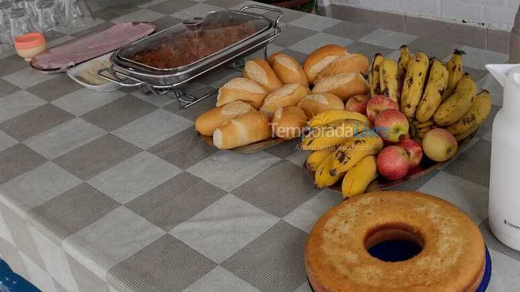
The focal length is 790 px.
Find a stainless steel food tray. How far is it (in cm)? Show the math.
Location: (194, 68)
Endpoints: (110, 80), (280, 32)
Span in pixels = sqrt((280 - 110)^2 + (80 - 32)^2) = 177 px
True span: about 37.2 cm
Distance from the camera = focal length * true span / span in pixels = 790 * 37.2 / 177 = 166.0 cm
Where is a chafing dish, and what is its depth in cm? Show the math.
Location: (191, 54)
Endpoints: (108, 78), (281, 17)
Span in pixels = sqrt((281 - 108)^2 + (78 - 17)^2) = 183 px
True span: about 39.6 cm
Distance from the camera = focal length * true span / span in pixels = 790 * 39.6 / 183 = 171.0 cm
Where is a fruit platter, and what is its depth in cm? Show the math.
Location: (395, 124)
Endpoints: (309, 171), (474, 82)
Span in pixels = sqrt((474 - 309)^2 + (171 - 82)^2) = 187 px
True span: about 32.5 cm
Distance from the camera = focal length * true span / span in pixels = 790 * 32.5 / 187 = 137.3 cm
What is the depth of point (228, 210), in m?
1.322
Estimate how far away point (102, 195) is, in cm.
139.7
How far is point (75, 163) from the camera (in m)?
1.508
